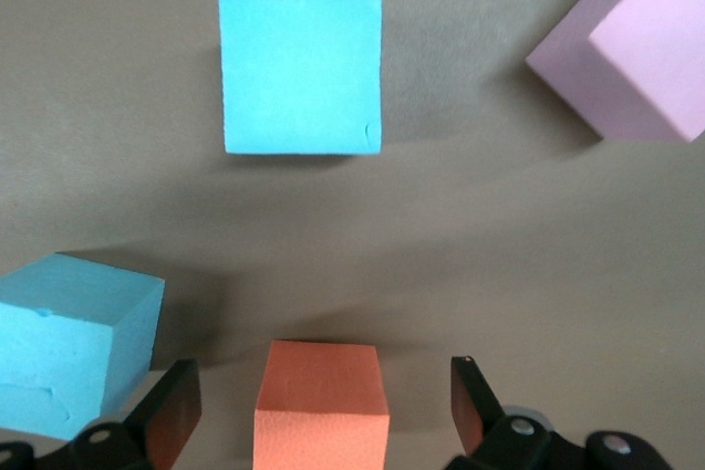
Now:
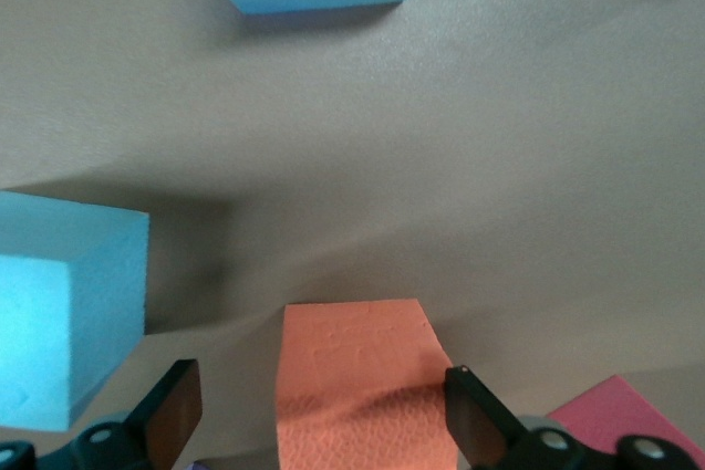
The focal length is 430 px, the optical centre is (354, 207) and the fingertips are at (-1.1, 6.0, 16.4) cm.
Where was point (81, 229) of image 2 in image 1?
[119, 295]
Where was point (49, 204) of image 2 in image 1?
[93, 268]
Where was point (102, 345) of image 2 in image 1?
[123, 381]
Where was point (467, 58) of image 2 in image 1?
[413, 188]
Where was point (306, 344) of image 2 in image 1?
[283, 374]
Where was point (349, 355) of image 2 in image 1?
[313, 386]
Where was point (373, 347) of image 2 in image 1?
[332, 382]
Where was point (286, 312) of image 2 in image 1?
[271, 346]
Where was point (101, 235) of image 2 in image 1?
[132, 301]
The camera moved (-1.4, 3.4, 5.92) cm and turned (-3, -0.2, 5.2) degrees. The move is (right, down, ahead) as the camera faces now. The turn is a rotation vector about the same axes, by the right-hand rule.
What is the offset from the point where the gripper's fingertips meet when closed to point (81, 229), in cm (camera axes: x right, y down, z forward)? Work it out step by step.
Match in image 1: (119, 295)
Lens distortion: small
Corrected for the turn = (119, 295) rotated by (3, 0.2, -5.2) degrees = (131, 292)
Disparity in y = 292 - 229 = 63 px
Pixels from centre = 292 - 207 = 85 px
Depth = (focal length × move down - pixels from centre × move ahead) / disparity = (430 × 3.4 - 85 × 5.92) / 63 = (1462 - 503.2) / 63 = 958.8 / 63 = 15.2 cm
Right of the camera ≈ -9.8 cm
Down from the camera ≈ 0.8 cm
From the fingertips = (right, down, depth) - fingertips = (-9.8, 0.8, 15.2) - (-1.1, 6.0, 16.4) = (-8.7, -5.2, -1.2) cm
Would closing now pinch that exact spot? no
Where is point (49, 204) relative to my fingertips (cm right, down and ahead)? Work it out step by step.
Match in image 1: (93, 268)
Lens distortion: small
Corrected for the turn = (93, 268) rotated by (3, 0.2, -5.2) degrees = (102, 268)
Disparity in y = 268 - 204 = 64 px
Pixels from centre = 268 - 207 = 61 px
Depth = (focal length × move down - pixels from centre × move ahead) / disparity = (430 × 3.4 - 61 × 5.92) / 64 = (1462 - 361.12) / 64 = 1100.88 / 64 = 17.2 cm
Right of the camera ≈ -12.4 cm
Down from the camera ≈ -0.1 cm
From the fingertips = (right, down, depth) - fingertips = (-12.4, -0.1, 17.2) - (-1.1, 6.0, 16.4) = (-11.3, -6.1, 0.8) cm
Would closing now pinch that exact spot? no
